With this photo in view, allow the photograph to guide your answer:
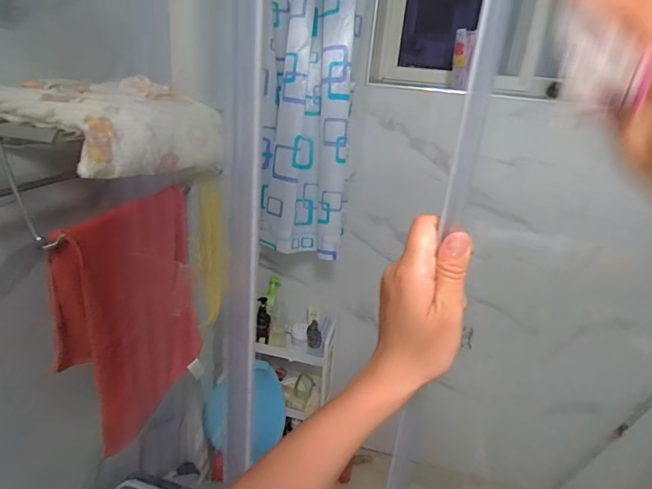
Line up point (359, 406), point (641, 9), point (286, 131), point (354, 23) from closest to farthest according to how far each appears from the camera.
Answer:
point (641, 9) < point (359, 406) < point (354, 23) < point (286, 131)

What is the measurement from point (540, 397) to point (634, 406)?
34.7cm

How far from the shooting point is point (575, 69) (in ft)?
0.763

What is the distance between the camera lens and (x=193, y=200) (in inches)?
34.32

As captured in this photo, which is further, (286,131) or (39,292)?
(286,131)

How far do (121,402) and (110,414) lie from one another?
0.085ft

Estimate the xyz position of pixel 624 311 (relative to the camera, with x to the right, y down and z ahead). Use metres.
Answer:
(1.069, 0.238, 1.497)

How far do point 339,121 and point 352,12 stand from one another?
30.1 centimetres

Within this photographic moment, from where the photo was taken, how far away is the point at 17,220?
64.4cm

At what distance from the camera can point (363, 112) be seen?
4.836 ft

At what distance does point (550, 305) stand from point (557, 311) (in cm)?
3.2

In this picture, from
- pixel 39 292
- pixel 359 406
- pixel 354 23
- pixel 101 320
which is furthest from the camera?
pixel 354 23

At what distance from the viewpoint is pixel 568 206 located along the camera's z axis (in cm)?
143.7

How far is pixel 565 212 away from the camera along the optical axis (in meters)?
1.444

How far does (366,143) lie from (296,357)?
838 millimetres

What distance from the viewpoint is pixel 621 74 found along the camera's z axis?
0.220 m

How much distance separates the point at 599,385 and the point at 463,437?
54.3 cm

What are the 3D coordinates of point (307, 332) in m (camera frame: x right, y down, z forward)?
(-0.072, 0.343, 1.627)

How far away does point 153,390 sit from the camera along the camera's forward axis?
34.39 inches

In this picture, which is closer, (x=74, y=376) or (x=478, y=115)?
(x=74, y=376)

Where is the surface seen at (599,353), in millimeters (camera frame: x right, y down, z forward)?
(1003, 400, 1535)

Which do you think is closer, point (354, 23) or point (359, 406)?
point (359, 406)

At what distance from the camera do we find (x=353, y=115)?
146.9 cm
